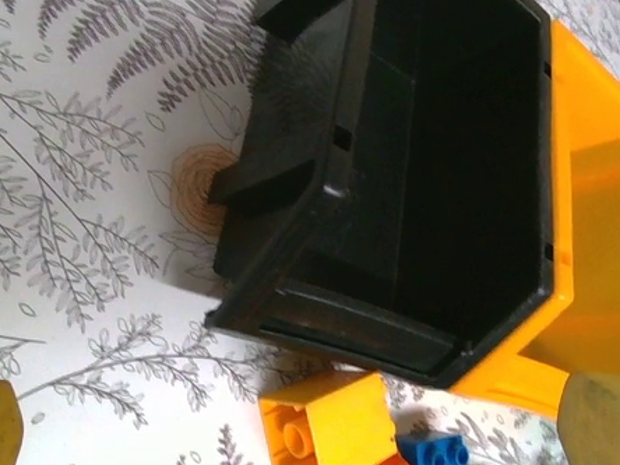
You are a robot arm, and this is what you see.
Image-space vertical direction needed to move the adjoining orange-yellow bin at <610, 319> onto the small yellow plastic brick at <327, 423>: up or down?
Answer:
down
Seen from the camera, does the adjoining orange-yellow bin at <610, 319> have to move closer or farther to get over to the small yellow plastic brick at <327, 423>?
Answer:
closer
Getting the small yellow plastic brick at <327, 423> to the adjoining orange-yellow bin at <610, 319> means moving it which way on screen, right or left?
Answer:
right
